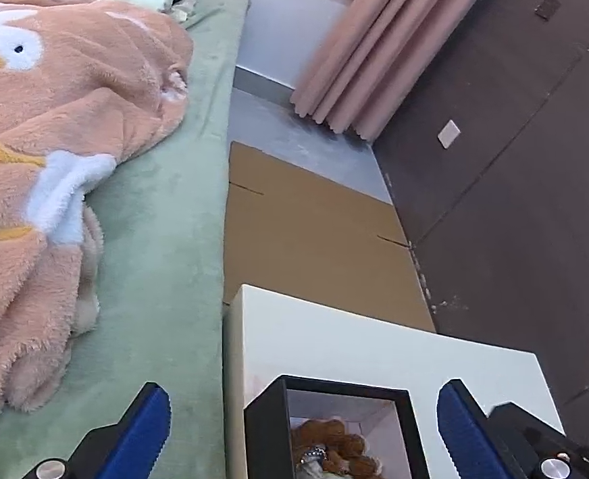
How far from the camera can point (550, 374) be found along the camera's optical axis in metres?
0.798

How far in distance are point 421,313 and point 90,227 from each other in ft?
3.683

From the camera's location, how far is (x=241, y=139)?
1.449 m

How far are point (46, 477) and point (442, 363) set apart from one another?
0.417 m

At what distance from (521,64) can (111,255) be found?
1385 mm

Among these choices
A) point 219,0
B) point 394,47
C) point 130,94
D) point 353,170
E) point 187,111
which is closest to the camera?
point 130,94

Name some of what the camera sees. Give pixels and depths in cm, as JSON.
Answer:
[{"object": "green sheet", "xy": [166, 250], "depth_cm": 34.6}]

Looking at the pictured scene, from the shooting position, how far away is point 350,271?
1.214 m

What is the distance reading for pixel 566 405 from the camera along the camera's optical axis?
0.729 m

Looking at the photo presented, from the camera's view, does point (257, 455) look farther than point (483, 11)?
No

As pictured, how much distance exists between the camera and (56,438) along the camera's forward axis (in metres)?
0.197

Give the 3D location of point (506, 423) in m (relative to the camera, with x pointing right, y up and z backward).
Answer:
(0.089, -0.075, -0.145)

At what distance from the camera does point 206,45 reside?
0.728 metres

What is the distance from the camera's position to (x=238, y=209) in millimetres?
1175

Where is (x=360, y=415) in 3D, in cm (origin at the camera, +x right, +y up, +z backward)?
(4.9, -12.8, -28.3)

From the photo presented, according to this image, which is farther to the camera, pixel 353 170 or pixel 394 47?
pixel 353 170

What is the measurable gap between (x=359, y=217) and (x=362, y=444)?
1.225 m

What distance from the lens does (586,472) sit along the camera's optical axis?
109mm
